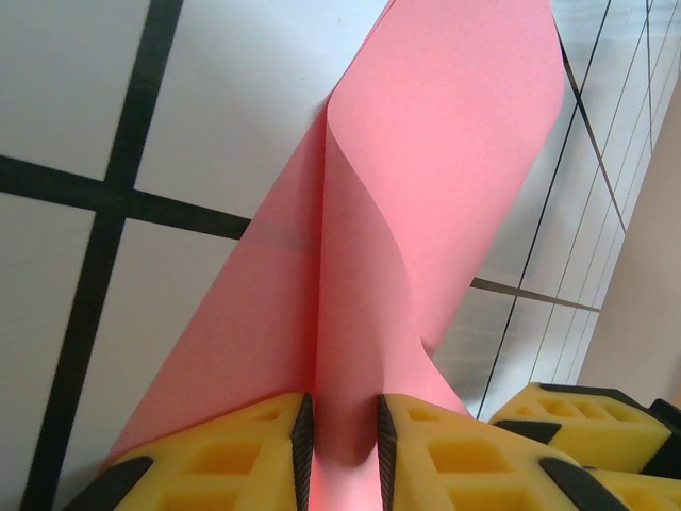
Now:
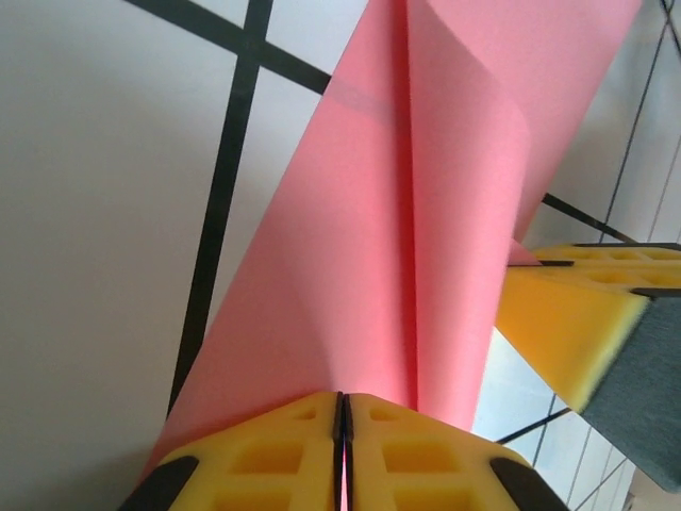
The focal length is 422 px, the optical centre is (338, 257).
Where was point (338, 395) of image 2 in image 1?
on the gripper
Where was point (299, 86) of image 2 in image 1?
[179, 231]
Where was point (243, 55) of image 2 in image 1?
[105, 212]
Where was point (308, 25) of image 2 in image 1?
[191, 167]
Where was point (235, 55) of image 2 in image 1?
[94, 213]
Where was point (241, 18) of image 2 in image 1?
[103, 173]
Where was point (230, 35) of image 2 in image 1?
[88, 194]
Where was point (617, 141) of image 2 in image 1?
[531, 216]
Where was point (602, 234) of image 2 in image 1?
[515, 299]
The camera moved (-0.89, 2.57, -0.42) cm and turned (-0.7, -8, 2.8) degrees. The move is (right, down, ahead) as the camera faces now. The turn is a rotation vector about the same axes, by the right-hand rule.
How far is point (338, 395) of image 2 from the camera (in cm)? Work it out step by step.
In image 1: it moves with the camera, so can't triangulate
Depth by eye: about 8.8 cm
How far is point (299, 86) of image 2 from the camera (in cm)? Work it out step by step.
In image 1: (179, 231)
Lens distortion: small
With the camera's turn undone = (179, 231) rotated by (0.7, 8, -2.8) degrees = (242, 233)
Disparity in y = 233 - 86 = 147 px
Pixels from centre = 233 - 257 = -24 px
Depth = (focal length * move down - pixels from centre * move ahead) / disparity = (422 * 2.57 - (-24) * (-0.42)) / 147 = (1084.54 - 10.08) / 147 = 1074.46 / 147 = 7.3 cm
